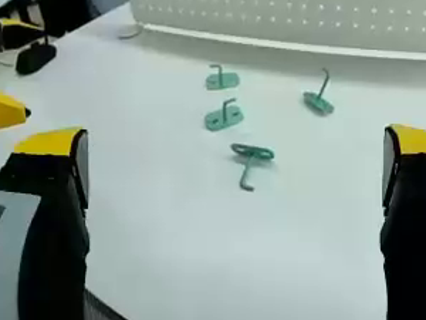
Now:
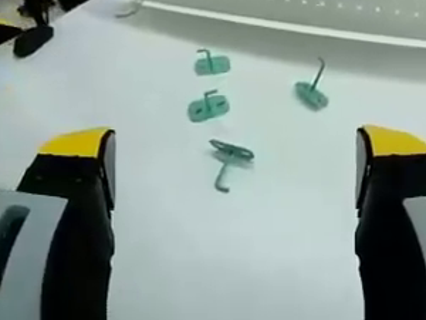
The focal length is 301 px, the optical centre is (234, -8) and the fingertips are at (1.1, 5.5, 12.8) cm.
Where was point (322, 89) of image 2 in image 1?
[327, 98]
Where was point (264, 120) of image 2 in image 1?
[278, 126]
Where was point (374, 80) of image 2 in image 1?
[372, 88]
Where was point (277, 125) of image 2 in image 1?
[290, 131]
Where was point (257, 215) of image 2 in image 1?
[282, 210]
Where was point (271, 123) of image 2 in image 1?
[284, 128]
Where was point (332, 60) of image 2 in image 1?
[334, 72]
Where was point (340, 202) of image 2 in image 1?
[354, 205]
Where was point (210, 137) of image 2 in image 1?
[230, 142]
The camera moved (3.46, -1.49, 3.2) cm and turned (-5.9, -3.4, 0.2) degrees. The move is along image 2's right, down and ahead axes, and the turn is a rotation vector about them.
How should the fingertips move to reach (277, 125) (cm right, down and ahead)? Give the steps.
Match in image 1: (290, 131)
Lens distortion: large, but it has little effect on this depth
With the camera's turn undone = (290, 131) rotated by (5.9, 3.4, -0.2) degrees = (306, 96)
Parallax in x = 306 − 277 = 29 px
Pixels from centre = 306 − 234 = 72 px
Depth = (focal length × move right − pixels from centre × move ahead) ÷ parallax = (301 × 3.46 − 72 × 3.2) ÷ 29 = (1041.46 − 230.4) ÷ 29 = 811.06 ÷ 29 = 28.0 cm
Right of the camera ≈ 4.3 cm
Down from the camera ≈ 13.4 cm
From the fingertips = (right, down, depth) − fingertips = (4.3, 13.4, 28.0) − (1.1, 5.5, 12.8) = (3.2, 7.9, 15.2) cm
Would closing now pinch that exact spot? no
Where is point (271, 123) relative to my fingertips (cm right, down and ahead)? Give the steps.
Match in image 1: (284, 128)
Lens distortion: too large to triangulate
Depth by eye ≈ 28.3 cm
Right of the camera ≈ 3.8 cm
Down from the camera ≈ 13.3 cm
From the fingertips = (right, down, depth) − fingertips = (3.8, 13.3, 28.3) − (1.1, 5.5, 12.8) = (2.7, 7.8, 15.5) cm
Would closing now pinch that exact spot? no
